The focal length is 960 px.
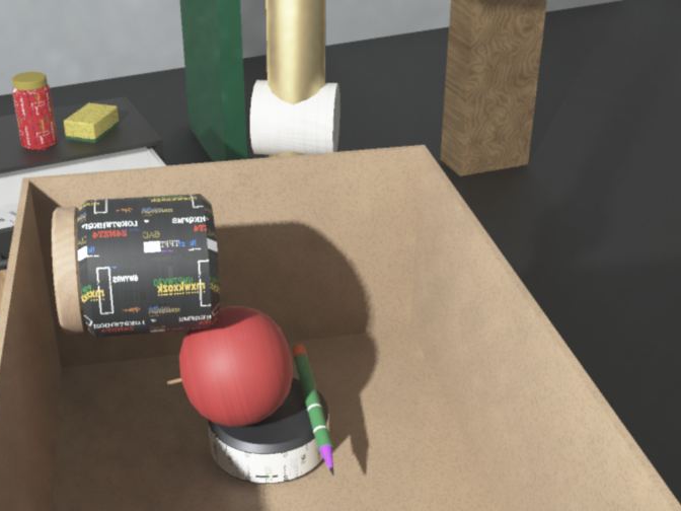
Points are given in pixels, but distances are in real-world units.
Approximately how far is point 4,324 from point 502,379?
0.30 metres

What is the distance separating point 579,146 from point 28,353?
2372 mm

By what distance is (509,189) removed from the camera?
8.297ft

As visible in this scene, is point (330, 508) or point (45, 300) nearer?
point (330, 508)

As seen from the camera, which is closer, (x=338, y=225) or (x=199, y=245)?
(x=199, y=245)

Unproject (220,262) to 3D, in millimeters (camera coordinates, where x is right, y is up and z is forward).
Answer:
(-94, -5, 751)

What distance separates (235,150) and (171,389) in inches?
71.34

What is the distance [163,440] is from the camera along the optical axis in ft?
2.28

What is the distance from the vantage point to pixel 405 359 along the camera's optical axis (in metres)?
0.78

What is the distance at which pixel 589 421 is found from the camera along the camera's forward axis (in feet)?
1.59

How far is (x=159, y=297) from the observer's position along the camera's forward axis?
571 mm

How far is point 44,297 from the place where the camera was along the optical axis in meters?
0.70

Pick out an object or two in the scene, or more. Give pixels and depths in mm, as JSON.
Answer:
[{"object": "jar", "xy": [136, 265], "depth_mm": 563}, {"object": "pen", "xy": [313, 405], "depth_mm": 659}]

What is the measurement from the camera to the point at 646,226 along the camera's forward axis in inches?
92.73

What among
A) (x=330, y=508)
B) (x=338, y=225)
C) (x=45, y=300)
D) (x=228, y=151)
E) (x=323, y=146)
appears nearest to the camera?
(x=330, y=508)

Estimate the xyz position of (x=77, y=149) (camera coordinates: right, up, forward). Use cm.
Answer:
(-46.0, 18.5, 167.2)

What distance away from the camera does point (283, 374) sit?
0.63 metres

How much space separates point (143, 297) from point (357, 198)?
233mm
